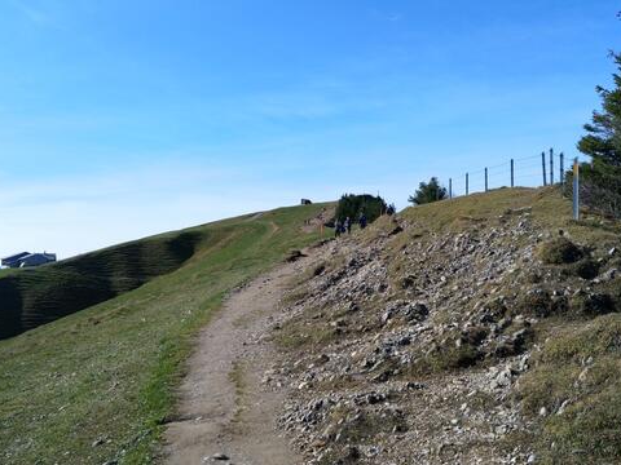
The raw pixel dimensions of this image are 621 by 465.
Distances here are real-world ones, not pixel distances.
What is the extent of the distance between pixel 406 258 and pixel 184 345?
8.74 meters

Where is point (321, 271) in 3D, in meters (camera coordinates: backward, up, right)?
(-31.42, -1.88, 0.53)

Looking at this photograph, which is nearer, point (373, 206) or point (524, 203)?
point (524, 203)

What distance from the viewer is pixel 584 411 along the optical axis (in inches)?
345

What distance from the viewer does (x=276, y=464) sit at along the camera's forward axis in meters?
10.9

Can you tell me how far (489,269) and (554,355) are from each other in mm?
8408

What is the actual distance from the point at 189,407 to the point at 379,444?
20.3 ft

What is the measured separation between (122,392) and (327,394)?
24.7ft

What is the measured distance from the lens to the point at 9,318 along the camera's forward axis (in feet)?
248

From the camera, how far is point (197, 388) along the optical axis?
17.0m

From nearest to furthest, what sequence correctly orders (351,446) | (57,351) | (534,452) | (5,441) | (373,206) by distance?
(534,452), (351,446), (5,441), (57,351), (373,206)

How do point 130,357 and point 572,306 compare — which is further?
point 130,357

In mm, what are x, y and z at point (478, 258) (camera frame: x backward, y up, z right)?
(-21340, -865, 5455)

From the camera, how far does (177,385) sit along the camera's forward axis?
1760 cm

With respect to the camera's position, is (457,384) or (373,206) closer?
(457,384)

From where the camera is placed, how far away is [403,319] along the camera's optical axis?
60.0 feet

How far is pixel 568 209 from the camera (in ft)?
81.1

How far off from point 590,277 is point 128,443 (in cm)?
1132

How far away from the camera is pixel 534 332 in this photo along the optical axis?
13.8m

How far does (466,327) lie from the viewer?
14.6 m

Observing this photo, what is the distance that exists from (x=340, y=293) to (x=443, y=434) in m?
14.2

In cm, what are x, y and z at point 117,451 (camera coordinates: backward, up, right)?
(-1316, -435, -383)

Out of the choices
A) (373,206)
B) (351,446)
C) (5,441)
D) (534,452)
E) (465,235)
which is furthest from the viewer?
(373,206)
